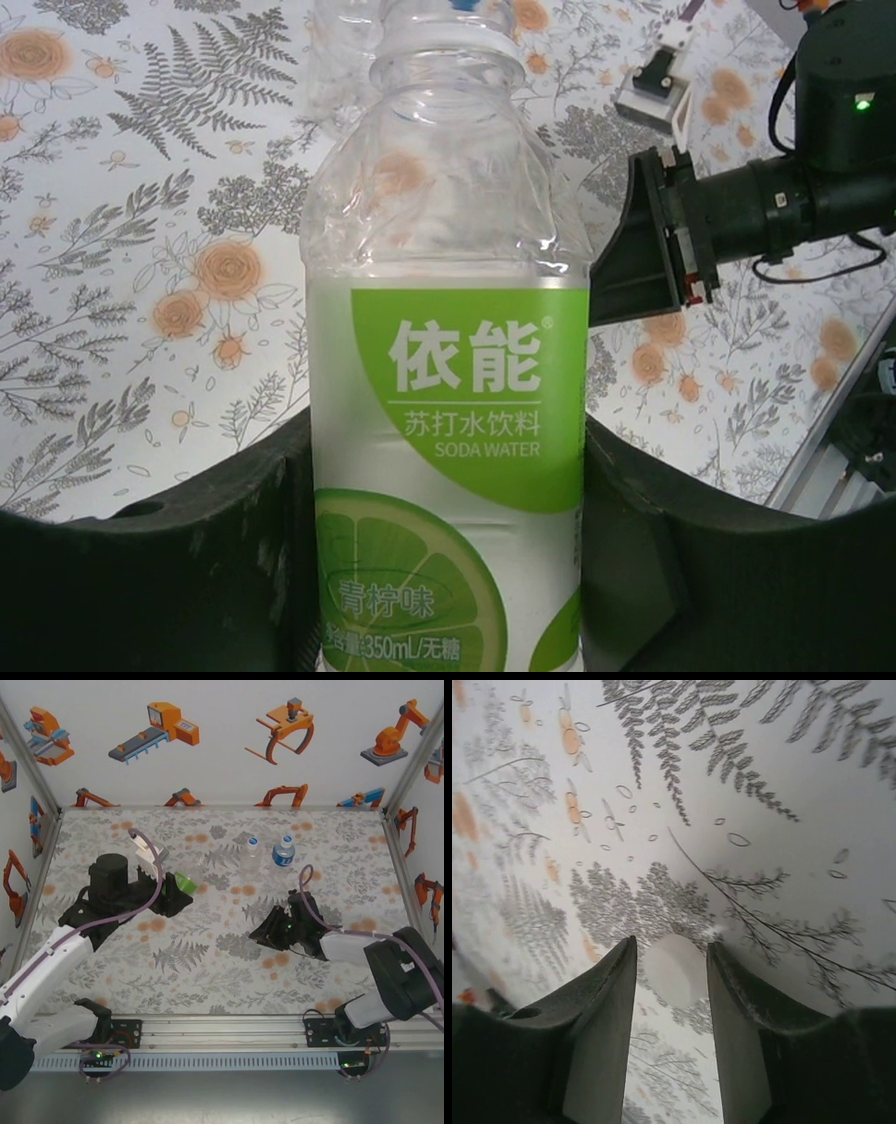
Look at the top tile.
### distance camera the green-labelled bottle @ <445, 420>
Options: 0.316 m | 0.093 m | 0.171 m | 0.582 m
0.093 m

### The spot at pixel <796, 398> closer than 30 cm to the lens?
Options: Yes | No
No

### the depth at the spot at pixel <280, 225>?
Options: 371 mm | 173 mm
371 mm

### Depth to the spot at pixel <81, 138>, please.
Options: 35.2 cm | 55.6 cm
35.2 cm

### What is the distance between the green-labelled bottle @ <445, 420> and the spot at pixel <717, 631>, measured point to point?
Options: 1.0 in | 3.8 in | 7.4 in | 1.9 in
1.9 in

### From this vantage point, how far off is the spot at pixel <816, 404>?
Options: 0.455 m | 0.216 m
0.455 m

